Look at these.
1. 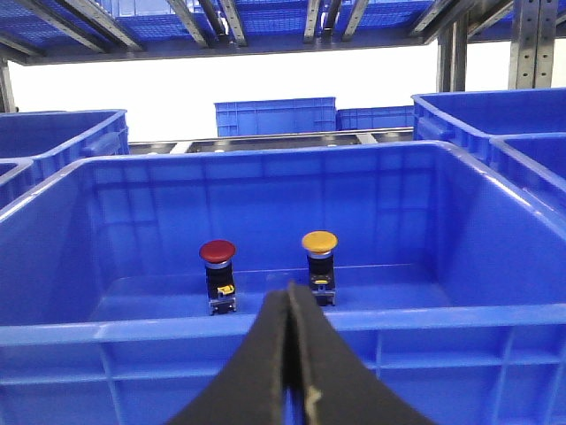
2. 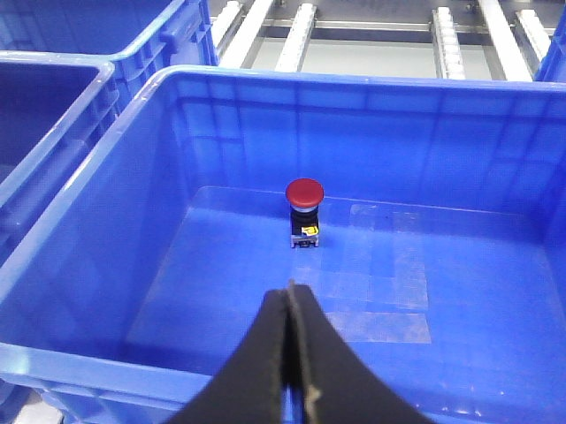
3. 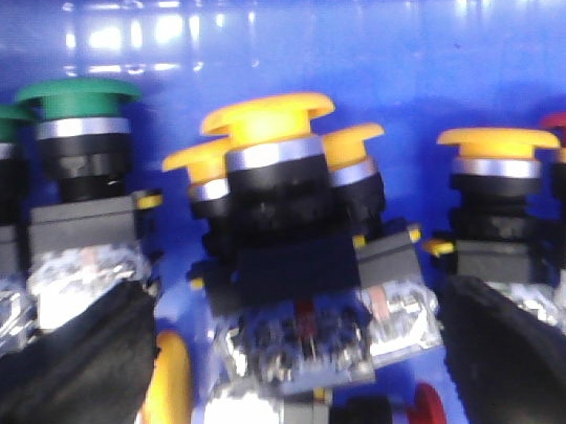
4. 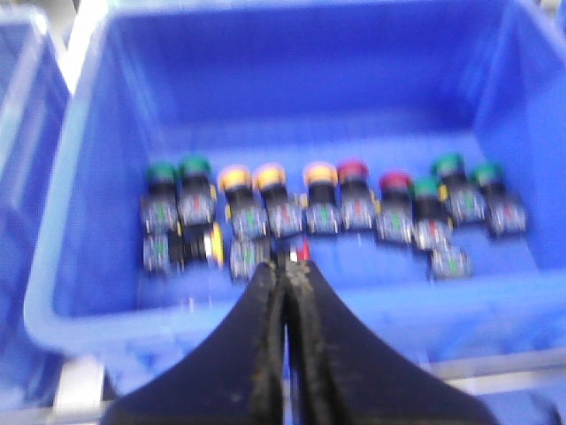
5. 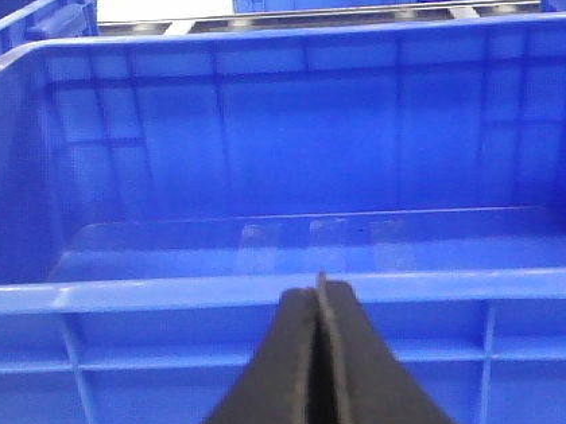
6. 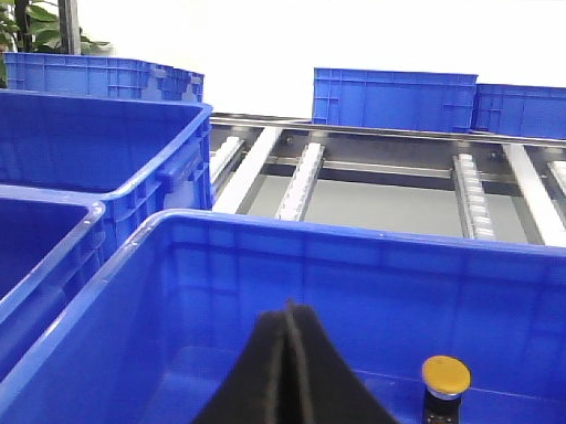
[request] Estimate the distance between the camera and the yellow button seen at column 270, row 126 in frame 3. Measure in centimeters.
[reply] 13.8
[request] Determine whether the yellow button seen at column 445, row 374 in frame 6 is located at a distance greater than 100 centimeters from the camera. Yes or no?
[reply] no
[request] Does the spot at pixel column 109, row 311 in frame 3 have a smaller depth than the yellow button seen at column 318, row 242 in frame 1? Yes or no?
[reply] yes
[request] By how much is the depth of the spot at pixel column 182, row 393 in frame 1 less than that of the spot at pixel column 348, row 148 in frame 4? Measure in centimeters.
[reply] 30.2
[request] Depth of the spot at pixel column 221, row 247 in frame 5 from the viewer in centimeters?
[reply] 52.7
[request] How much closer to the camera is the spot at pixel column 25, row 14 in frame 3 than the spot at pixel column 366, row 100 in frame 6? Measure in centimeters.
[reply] 126.8
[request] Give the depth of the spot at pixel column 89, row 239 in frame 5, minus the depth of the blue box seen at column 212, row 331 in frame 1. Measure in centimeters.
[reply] 34.3
